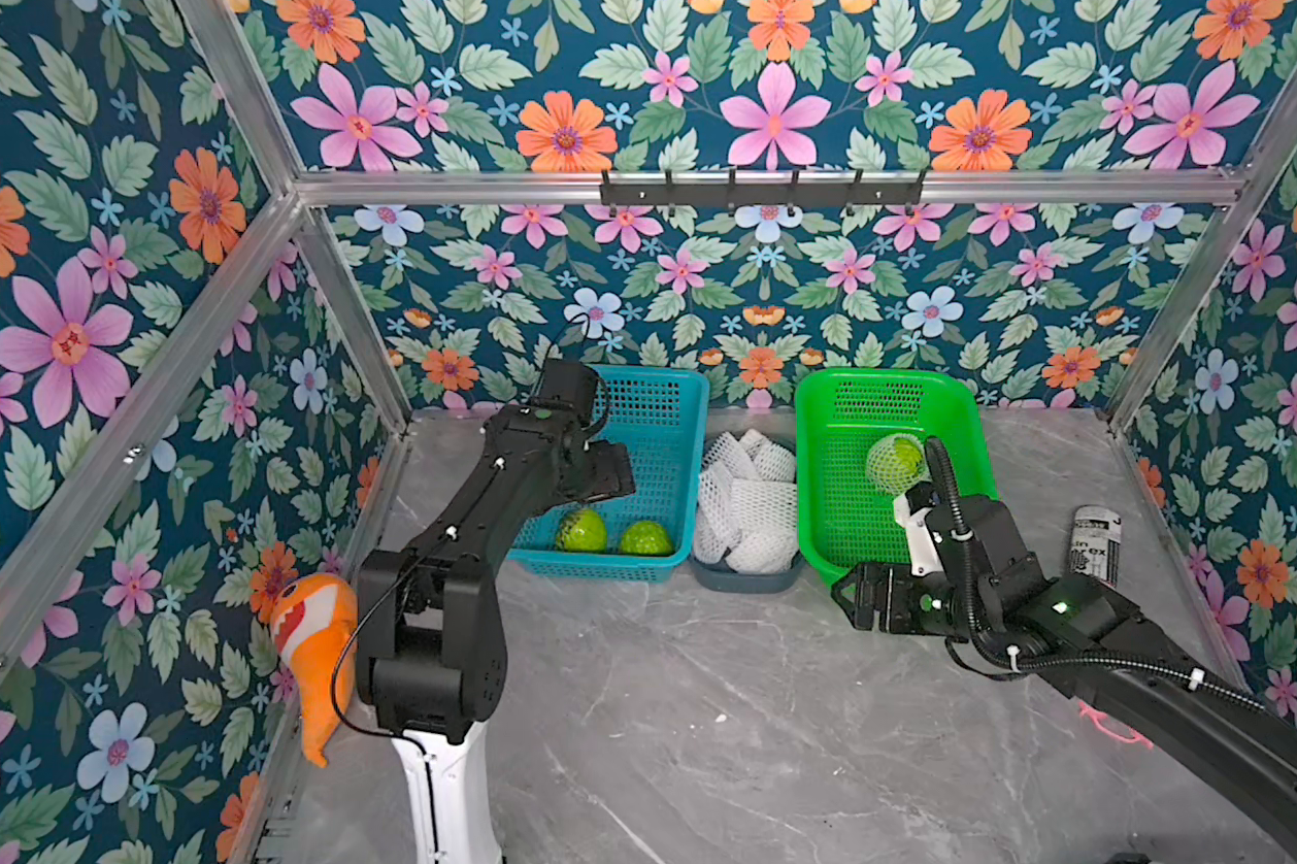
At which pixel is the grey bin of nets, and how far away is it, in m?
(710, 577), 1.011 m
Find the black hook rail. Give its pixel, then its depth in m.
(731, 192), 0.935 m
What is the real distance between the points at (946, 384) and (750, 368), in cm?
30.3
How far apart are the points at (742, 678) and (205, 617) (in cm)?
61.3
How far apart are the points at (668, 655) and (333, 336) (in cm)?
66.4
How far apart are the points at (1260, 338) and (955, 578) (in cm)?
65.0
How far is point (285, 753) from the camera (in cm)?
93.1
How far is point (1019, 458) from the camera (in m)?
1.170
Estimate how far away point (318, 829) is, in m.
0.834
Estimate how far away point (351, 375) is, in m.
1.139
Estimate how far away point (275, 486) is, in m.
0.960
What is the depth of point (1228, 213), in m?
0.961
